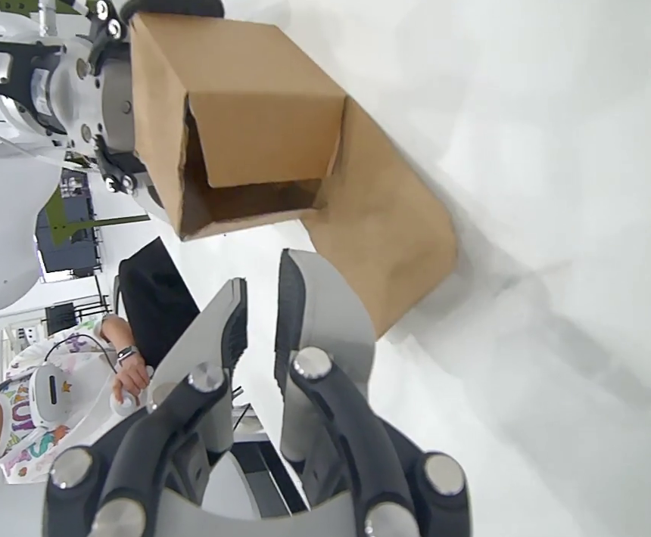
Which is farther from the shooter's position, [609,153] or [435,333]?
[435,333]

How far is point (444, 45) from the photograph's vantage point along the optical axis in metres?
0.130

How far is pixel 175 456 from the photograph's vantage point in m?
0.068

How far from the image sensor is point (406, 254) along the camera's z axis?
0.524ft

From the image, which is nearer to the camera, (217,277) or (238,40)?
(238,40)

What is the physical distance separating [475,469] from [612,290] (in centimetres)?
9.9

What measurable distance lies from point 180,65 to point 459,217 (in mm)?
125

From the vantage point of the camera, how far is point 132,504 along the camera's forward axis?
0.054m

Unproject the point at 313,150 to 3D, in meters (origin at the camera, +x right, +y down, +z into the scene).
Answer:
(-0.006, -0.058, 0.175)

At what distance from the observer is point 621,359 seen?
109mm

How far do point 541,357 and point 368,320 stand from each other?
72 mm

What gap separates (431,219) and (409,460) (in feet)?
0.317

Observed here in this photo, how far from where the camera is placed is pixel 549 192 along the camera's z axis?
0.378ft

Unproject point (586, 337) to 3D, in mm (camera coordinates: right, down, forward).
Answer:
(79, 21, 115)

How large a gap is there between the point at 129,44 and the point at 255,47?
0.077 m

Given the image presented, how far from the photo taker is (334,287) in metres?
0.099

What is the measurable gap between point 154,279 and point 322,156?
0.650 m

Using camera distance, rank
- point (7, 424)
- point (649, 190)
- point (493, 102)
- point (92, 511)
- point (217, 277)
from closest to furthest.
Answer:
point (92, 511) → point (649, 190) → point (493, 102) → point (217, 277) → point (7, 424)

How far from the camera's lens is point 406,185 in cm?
15.3

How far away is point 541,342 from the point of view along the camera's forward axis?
5.01 inches

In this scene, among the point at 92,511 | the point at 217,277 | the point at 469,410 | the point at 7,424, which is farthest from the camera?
the point at 7,424

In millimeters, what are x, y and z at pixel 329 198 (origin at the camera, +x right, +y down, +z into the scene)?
(2, -38, 193)
